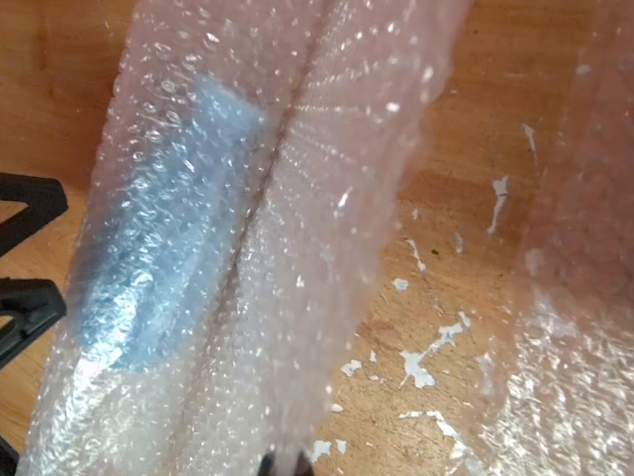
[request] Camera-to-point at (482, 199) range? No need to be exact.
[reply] 7 inches
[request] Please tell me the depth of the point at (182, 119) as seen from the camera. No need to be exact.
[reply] 7 inches
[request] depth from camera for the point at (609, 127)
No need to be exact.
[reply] 6 inches
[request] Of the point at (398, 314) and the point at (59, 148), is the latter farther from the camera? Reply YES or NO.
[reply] YES
